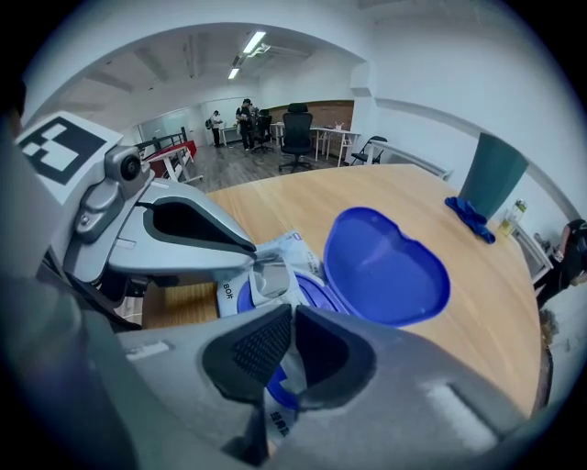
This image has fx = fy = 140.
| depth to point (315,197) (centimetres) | 26.8 |
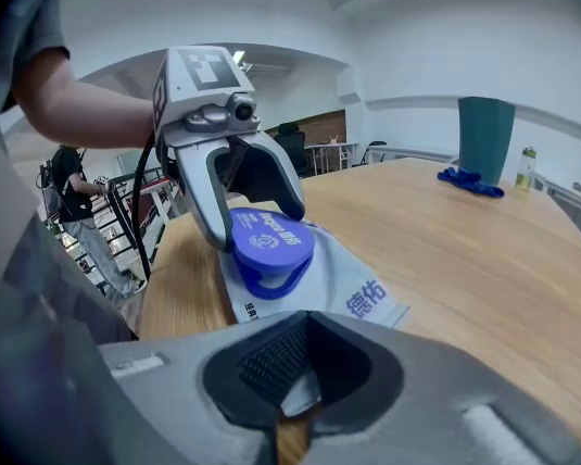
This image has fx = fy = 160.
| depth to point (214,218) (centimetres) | 11.3 |
